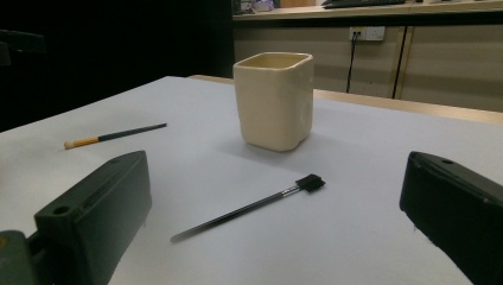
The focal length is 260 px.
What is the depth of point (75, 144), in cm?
40.2
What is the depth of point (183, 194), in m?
0.283
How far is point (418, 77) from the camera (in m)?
1.320
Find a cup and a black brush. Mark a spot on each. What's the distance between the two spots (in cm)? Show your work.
Cup: pixel (273, 75), depth ≈ 28.2 cm
Black brush: pixel (311, 182), depth ≈ 27.7 cm
Gap across the image ≈ 12.3 cm
Depth gap = 28.2 − 27.7 = 0.5 cm
Straight-line distance = √(gap across the image² + depth gap²) = √(12.3² + 0.5²) = 12.3 cm
